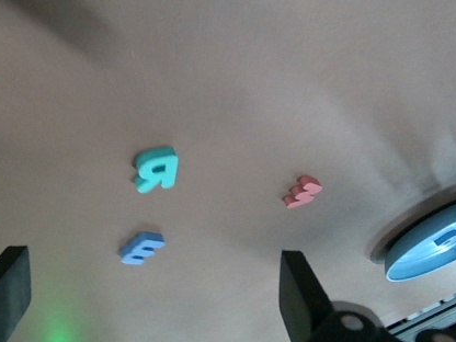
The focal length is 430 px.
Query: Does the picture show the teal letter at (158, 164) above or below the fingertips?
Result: above
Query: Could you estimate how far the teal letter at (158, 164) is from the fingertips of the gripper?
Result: 0.115 meters
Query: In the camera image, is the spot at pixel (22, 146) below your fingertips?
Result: no
